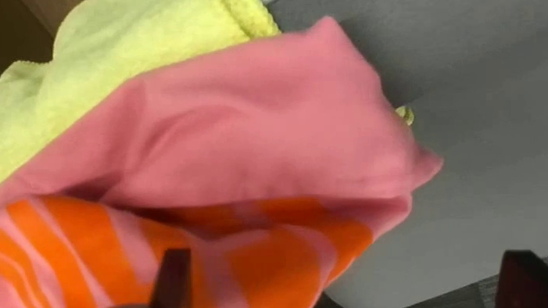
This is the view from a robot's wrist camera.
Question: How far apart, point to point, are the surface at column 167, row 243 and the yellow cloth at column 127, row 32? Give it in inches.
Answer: 3.2 in.

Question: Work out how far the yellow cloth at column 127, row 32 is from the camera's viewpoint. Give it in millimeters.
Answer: 205 mm.

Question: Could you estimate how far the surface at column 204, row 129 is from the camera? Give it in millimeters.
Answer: 182 mm.

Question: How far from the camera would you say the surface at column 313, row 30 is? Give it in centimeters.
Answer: 17.8 cm.

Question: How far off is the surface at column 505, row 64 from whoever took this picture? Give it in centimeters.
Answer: 71.6 cm.

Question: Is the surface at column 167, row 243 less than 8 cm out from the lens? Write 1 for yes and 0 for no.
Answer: 0

